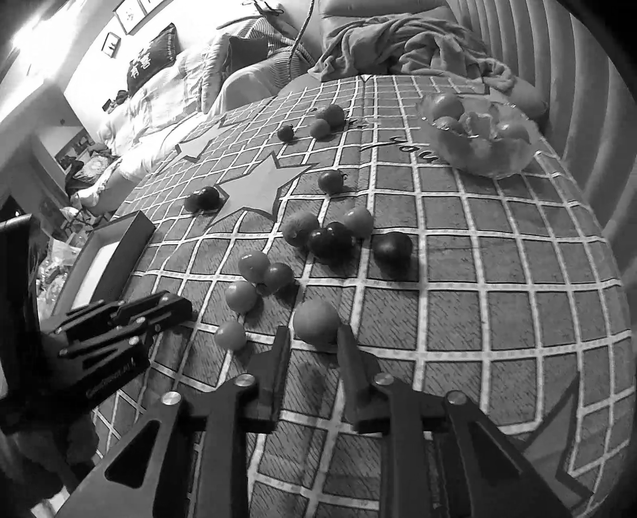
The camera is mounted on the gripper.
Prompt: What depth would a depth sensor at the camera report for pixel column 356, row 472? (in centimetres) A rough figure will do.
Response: 9 centimetres

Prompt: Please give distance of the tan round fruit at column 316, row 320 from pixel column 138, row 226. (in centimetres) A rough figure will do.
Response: 27 centimetres

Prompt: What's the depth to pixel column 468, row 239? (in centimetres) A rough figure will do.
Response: 14 centimetres

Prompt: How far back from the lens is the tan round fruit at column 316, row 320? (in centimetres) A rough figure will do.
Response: 12 centimetres

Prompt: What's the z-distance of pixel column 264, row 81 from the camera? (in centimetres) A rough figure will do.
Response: 71 centimetres

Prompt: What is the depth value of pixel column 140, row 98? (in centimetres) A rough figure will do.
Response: 130 centimetres

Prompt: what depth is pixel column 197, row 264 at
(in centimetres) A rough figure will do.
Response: 21 centimetres

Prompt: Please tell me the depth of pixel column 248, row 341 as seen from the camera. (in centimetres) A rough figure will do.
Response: 15 centimetres

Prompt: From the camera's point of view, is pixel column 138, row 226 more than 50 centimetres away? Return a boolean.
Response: false

